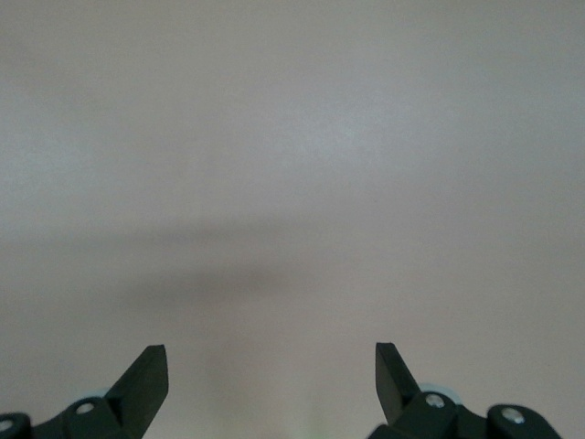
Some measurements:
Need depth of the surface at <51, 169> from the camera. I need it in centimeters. Approx. 60.2 cm
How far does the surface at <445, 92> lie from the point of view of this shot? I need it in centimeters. Approx. 58.1 cm
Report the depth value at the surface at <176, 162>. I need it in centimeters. Approx. 60.0 cm
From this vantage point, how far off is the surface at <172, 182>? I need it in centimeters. Approx. 60.5 cm
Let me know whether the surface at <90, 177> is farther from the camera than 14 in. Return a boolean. True
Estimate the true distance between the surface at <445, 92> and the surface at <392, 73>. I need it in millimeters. Approx. 94 mm
